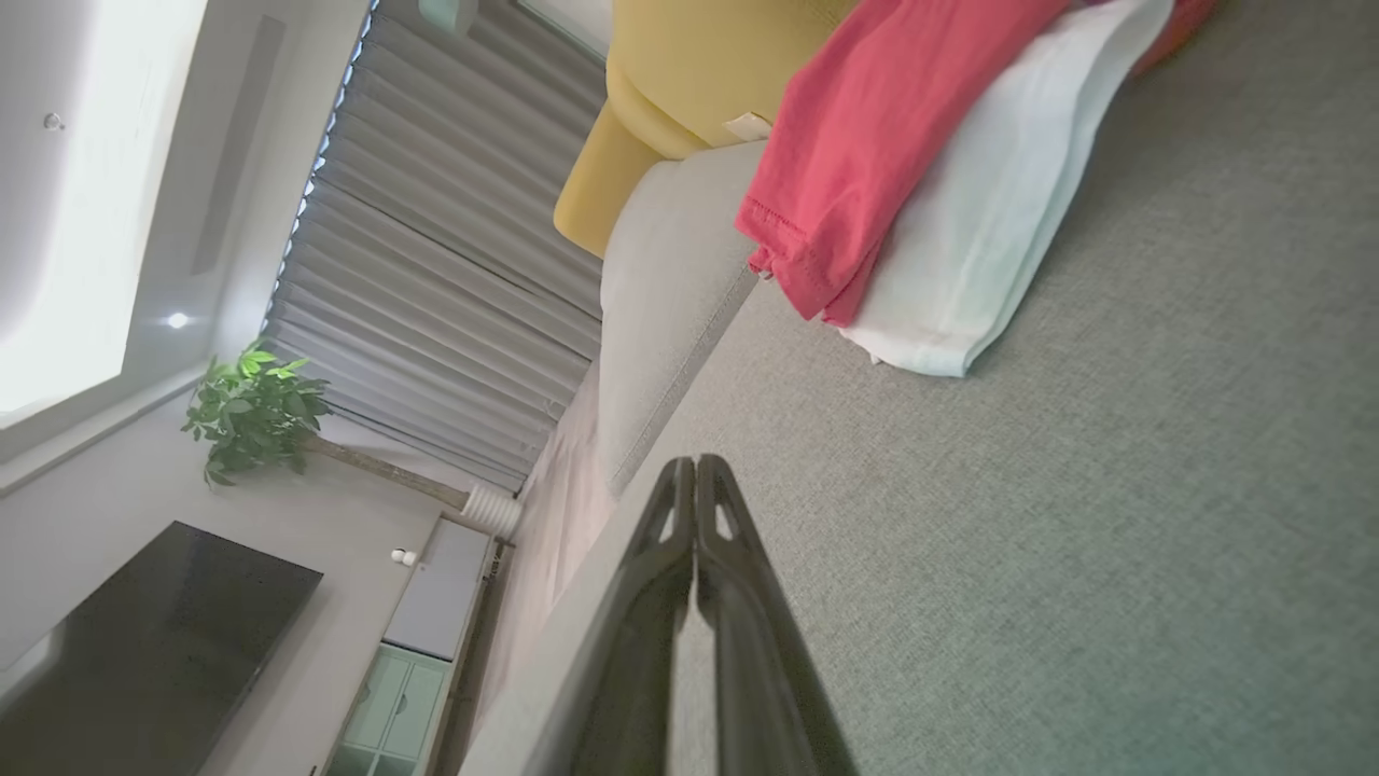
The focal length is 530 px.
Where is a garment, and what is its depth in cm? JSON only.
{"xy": [921, 157], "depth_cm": 17.6}
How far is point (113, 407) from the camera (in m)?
2.821
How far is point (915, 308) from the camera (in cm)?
19.6
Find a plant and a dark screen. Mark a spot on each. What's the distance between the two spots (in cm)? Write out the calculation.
Plant: at (252, 414), depth ~ 286.5 cm
Dark screen: at (139, 636), depth ~ 194.2 cm
Gap in the image plane ~ 93.0 cm
Depth gap = 286.5 - 194.2 = 92.3 cm
Straight-line distance = sqrt(gap in the image plane**2 + depth gap**2) = sqrt(93.0**2 + 92.3**2) = 131.0 cm
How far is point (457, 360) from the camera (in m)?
3.823
